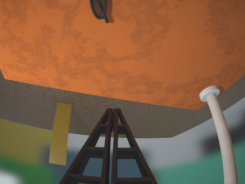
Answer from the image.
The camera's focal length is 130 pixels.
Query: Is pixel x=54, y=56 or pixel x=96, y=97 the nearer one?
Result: pixel x=54, y=56
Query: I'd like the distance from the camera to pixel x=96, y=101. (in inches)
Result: 89
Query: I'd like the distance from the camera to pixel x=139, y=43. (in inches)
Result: 10
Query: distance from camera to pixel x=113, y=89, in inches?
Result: 15
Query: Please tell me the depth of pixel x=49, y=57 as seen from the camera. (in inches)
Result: 10
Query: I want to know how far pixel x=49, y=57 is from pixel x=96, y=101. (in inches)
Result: 80
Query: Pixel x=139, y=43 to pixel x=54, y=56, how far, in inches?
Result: 8
